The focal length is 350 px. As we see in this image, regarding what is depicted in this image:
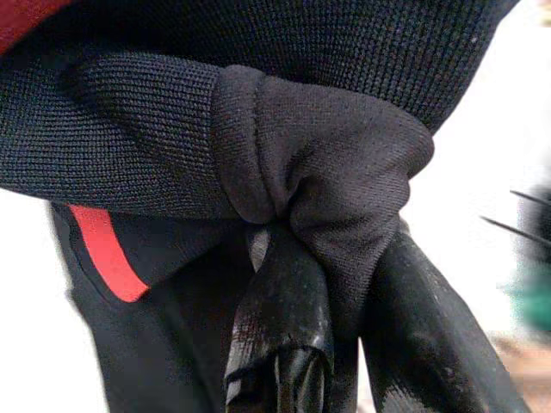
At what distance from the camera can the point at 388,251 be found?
65 millimetres

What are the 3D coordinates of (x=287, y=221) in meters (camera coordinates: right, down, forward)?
(0.002, 0.004, 0.072)

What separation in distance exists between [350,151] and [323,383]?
0.04 metres

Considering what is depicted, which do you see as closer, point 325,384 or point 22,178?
point 325,384

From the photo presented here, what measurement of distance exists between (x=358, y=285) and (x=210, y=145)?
0.122 ft

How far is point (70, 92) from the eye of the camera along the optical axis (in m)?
0.07

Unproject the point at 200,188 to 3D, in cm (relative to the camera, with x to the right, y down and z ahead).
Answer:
(-1.5, -0.3, 7.2)

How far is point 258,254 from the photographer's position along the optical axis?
0.228ft

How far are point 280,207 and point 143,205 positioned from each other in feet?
0.10

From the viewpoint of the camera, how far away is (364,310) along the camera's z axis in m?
0.07

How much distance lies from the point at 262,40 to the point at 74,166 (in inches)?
1.89

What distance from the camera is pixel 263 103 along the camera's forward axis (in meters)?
0.06

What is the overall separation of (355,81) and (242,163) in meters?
0.03

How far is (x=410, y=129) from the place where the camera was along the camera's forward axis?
0.06 metres

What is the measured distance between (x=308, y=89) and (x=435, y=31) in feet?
0.08

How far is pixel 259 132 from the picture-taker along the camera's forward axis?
6.2cm

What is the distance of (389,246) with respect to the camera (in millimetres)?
66

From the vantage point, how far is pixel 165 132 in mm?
66

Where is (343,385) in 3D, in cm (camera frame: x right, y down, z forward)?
(1.4, 3.7, 7.1)
